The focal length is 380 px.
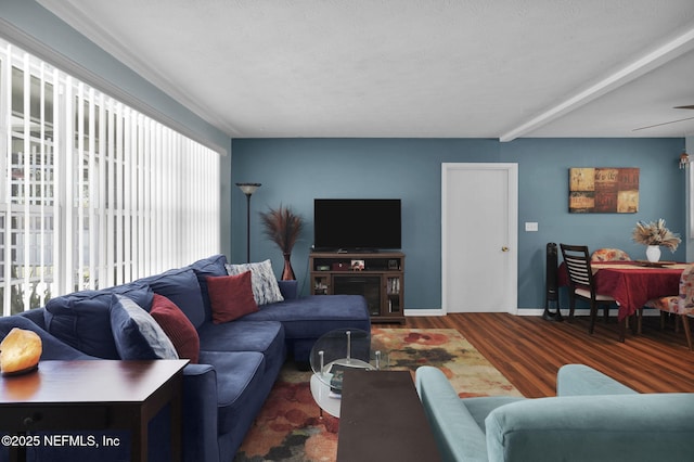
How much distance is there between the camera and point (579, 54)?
268 cm

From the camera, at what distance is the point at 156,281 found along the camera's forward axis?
2648 mm

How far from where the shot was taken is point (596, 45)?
2527 millimetres

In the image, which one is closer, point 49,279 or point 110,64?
point 49,279

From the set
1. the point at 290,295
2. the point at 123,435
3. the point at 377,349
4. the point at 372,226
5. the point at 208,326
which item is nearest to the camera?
the point at 123,435

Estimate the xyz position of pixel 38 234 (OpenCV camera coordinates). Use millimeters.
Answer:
(-1624, 20, 2016)

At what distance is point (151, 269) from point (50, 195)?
1.27 meters

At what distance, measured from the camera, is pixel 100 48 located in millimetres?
2453

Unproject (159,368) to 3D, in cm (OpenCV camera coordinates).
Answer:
(-76, 56, 155)

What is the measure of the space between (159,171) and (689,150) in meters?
6.55

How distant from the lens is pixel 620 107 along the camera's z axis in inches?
156

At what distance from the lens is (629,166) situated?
5.27m

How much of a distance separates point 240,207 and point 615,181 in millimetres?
5159

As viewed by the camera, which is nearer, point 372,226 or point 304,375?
point 304,375

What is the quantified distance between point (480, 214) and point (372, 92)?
272 cm

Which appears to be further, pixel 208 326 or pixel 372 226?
pixel 372 226

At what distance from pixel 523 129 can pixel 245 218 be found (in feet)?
12.2

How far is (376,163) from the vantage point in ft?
17.3

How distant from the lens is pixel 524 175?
5.30 metres

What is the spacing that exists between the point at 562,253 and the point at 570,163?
1314mm

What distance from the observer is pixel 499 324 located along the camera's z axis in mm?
4789

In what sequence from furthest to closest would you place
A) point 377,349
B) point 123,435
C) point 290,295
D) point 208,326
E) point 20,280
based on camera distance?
point 290,295, point 208,326, point 377,349, point 20,280, point 123,435

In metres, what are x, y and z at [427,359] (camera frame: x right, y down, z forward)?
(0.74, 1.17, 3.49)
